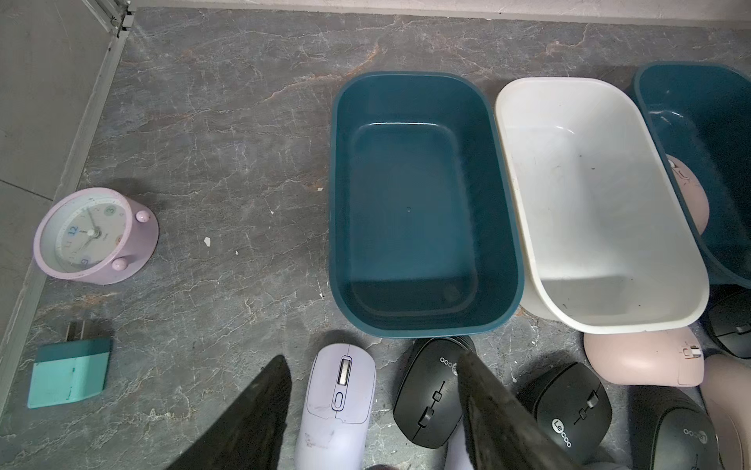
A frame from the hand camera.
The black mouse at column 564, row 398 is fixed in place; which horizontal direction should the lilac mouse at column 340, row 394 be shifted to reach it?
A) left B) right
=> B)
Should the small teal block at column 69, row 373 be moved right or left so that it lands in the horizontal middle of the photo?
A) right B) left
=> A)
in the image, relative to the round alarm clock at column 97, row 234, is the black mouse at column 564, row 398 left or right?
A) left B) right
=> B)
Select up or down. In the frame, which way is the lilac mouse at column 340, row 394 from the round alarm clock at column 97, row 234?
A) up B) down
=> B)
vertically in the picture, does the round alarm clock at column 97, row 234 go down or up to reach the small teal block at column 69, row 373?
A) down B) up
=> A)
